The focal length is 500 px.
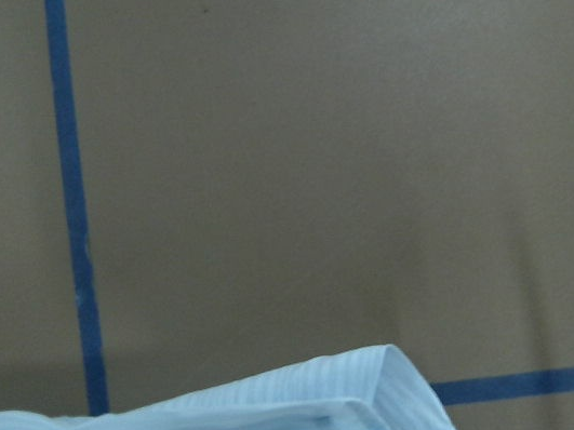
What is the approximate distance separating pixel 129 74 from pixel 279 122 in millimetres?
75

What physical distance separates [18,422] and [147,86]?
0.162 m

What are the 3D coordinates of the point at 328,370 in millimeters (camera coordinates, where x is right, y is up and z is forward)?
(17, -65, 209)

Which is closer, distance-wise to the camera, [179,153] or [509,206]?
[509,206]

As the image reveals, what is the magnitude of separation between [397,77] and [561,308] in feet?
0.392

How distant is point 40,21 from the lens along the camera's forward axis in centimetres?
24.6

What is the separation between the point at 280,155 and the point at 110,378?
0.409 feet

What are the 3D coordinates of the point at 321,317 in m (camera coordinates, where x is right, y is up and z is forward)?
(0.015, -0.044, 0.216)

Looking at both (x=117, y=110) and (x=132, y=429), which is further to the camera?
(x=117, y=110)

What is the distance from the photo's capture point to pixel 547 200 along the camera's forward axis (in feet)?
0.666

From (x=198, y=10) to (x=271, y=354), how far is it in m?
0.161

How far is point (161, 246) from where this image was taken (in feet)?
0.747

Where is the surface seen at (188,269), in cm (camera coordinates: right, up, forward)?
(-4.4, -2.4, 22.5)

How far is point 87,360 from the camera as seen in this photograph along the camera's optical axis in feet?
0.747

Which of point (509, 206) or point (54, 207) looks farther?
point (54, 207)

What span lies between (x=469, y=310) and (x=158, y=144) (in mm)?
156

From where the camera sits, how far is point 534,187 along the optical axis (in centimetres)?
20.4

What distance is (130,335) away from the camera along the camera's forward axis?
0.740 feet

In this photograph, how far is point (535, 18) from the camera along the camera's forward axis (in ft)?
0.683

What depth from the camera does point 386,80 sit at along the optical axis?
221mm

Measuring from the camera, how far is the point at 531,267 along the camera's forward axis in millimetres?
202
